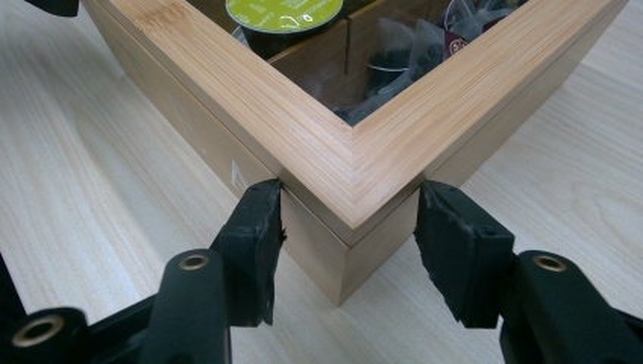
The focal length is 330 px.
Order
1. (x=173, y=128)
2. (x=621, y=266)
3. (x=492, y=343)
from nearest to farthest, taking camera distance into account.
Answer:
(x=492, y=343), (x=621, y=266), (x=173, y=128)

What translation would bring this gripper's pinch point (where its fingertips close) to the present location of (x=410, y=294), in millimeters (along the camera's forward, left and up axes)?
(45, -34, -46)

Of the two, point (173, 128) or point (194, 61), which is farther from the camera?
point (173, 128)

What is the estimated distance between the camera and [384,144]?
0.308 ft

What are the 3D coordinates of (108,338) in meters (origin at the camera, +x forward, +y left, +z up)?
(0.058, 0.038, -0.028)

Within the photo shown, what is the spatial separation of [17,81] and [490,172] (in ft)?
1.106

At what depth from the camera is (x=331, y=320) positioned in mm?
152

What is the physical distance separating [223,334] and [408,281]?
0.419ft

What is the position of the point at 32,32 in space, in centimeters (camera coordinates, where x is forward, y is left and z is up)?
(27.6, 24.2, 12.6)

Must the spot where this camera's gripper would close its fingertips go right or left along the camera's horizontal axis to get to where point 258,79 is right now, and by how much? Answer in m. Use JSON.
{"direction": "left", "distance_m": 0.027}

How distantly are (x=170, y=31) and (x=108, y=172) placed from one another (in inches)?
4.90

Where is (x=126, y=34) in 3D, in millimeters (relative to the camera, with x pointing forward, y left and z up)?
(149, 88, 68)

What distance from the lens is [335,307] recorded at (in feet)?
0.508

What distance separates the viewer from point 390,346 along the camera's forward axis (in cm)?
14.5

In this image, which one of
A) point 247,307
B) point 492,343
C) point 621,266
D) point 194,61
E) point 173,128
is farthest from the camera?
point 173,128

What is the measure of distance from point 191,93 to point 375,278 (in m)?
0.116

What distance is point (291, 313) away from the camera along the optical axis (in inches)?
6.04

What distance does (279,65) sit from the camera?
0.457ft

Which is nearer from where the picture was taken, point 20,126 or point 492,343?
point 492,343

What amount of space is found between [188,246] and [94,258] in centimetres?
4.8

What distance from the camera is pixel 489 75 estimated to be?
11.2cm

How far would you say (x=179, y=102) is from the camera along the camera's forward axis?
5.88 inches

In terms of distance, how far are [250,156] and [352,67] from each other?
0.334 feet

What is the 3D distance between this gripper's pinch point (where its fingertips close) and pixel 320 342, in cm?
7.2

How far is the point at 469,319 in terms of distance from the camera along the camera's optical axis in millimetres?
74

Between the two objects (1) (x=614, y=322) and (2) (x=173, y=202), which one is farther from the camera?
(2) (x=173, y=202)

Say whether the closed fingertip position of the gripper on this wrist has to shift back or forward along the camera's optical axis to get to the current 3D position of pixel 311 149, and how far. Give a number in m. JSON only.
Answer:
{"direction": "back", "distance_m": 0.029}
